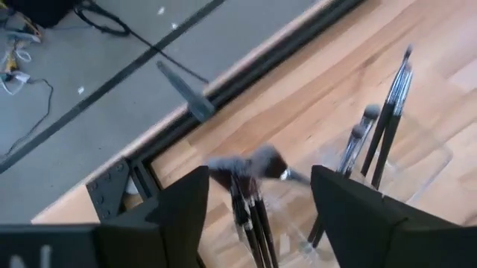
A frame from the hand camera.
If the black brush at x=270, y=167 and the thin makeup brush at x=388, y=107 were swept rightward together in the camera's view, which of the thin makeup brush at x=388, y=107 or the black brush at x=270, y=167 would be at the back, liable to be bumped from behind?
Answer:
the black brush
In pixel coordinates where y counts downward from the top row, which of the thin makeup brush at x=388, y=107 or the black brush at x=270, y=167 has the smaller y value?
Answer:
the thin makeup brush
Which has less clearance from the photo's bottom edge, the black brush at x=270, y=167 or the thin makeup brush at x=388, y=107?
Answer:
the black brush
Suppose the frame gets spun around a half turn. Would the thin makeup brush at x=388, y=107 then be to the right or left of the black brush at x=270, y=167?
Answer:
left
